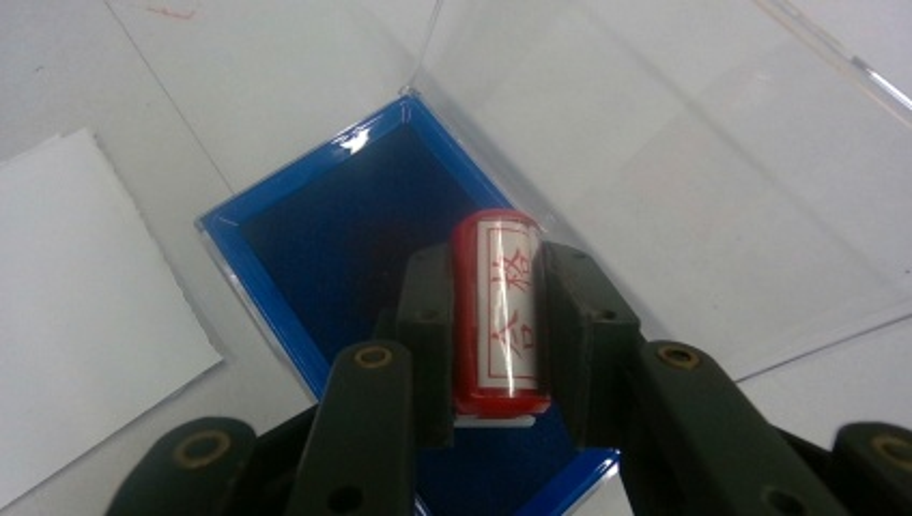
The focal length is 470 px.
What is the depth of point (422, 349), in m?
0.08
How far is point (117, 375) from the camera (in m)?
0.14
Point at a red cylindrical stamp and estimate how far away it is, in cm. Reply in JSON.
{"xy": [497, 284], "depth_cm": 9.4}
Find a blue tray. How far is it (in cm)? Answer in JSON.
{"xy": [317, 233], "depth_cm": 14.6}
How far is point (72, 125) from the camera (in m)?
0.17
